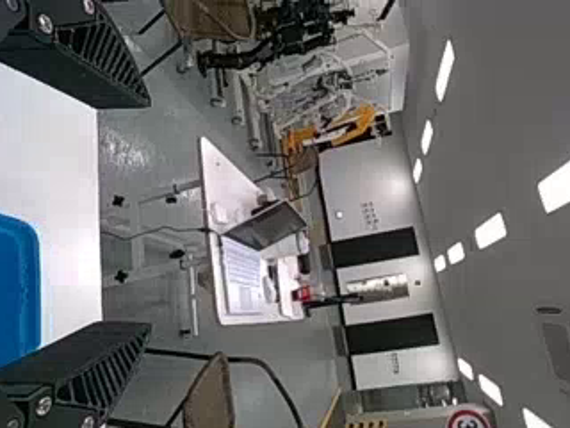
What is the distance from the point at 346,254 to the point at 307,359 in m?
4.086

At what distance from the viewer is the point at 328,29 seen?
123.79 inches

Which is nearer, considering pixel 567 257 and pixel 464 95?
pixel 567 257

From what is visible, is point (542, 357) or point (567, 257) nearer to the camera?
point (567, 257)

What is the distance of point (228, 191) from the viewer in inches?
54.54

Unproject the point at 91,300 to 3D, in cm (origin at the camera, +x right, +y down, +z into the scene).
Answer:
(-27.0, 12.1, 54.3)

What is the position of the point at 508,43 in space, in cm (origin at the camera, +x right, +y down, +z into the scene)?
(210.3, -160.2, 356.7)

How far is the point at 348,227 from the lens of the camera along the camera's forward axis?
927.3cm

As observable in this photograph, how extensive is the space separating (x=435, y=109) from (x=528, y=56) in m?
3.309

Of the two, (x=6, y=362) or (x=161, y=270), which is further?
(x=161, y=270)

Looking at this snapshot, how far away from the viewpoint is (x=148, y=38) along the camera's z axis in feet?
8.346

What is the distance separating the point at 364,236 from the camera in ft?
30.548

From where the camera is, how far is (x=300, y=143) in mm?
7002

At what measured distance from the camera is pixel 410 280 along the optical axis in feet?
30.259

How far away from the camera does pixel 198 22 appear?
2027 millimetres

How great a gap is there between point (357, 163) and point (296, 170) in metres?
4.831

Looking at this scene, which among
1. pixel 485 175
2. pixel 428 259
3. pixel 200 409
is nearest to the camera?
pixel 200 409

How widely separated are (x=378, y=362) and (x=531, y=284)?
5896mm

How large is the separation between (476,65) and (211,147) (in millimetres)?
4291

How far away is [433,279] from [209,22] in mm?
8551

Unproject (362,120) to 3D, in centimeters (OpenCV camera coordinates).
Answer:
(127.7, -154.1, 634.2)

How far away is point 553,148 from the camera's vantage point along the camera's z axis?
10.346 ft

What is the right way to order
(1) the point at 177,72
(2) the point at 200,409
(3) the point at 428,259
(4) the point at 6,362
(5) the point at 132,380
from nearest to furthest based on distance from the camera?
(4) the point at 6,362 → (2) the point at 200,409 → (5) the point at 132,380 → (1) the point at 177,72 → (3) the point at 428,259
